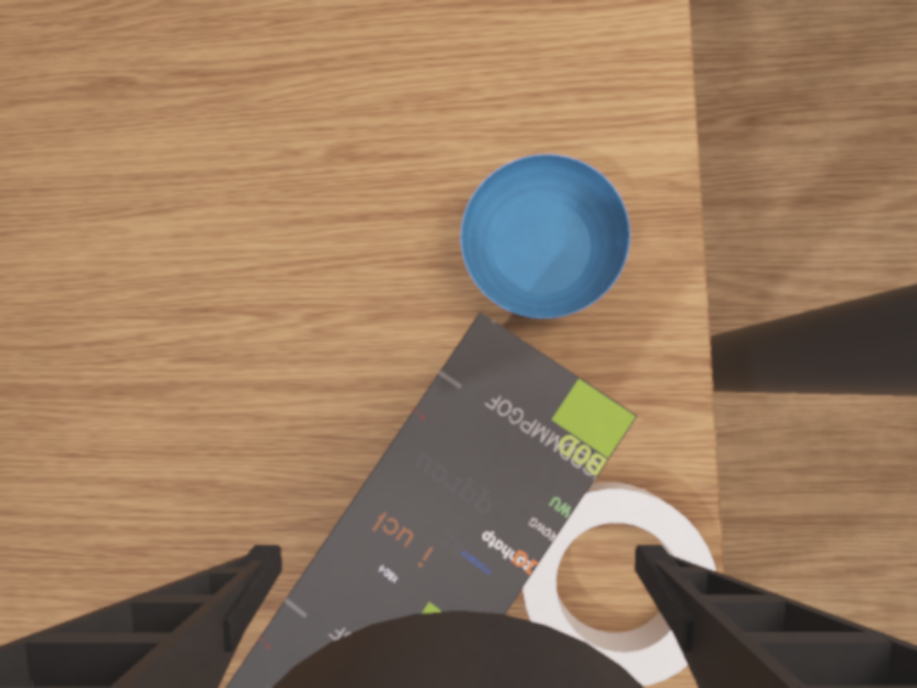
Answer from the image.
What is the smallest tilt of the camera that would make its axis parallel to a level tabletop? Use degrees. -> 83
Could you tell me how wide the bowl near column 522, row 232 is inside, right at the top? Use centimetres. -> 10.4
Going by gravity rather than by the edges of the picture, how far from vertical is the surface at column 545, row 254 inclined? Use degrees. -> 90
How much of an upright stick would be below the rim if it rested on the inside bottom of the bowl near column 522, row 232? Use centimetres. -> 2.6
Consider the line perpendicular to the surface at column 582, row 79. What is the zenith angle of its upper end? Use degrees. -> 0
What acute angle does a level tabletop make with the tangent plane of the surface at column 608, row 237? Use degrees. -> 45
